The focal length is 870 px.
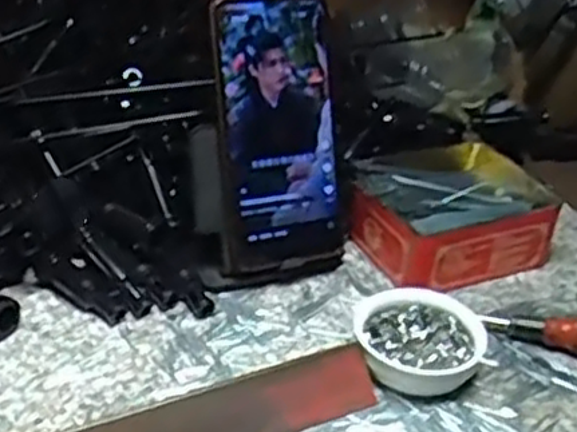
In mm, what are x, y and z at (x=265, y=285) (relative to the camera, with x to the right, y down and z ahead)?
(-15, 46, 570)

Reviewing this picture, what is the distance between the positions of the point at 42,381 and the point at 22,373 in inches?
0.51

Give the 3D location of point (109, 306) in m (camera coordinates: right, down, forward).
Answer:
(-0.109, 0.055, 0.526)

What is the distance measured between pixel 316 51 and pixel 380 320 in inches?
6.82

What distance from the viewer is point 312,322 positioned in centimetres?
54.3

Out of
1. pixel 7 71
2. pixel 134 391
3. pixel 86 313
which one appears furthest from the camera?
pixel 7 71

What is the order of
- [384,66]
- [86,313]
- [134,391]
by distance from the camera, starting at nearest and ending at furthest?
[134,391], [86,313], [384,66]

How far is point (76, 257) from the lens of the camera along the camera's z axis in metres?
0.545

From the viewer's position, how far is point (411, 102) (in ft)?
2.619

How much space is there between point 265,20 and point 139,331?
0.670 ft

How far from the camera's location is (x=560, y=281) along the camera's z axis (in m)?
0.606

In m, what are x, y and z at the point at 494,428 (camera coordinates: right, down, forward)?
(0.111, 0.115, 0.476)

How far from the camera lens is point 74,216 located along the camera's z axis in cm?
55.2

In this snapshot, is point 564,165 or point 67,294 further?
point 564,165

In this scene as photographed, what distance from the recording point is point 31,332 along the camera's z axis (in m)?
0.511

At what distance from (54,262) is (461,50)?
20.19 inches

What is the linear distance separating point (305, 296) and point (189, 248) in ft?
0.268

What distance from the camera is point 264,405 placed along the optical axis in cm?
45.4

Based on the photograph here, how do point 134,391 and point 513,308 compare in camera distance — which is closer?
point 134,391

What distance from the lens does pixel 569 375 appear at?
0.520 m

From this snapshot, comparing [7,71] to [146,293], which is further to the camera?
[7,71]

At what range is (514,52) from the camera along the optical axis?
2.729 feet

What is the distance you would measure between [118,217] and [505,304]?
0.845 ft
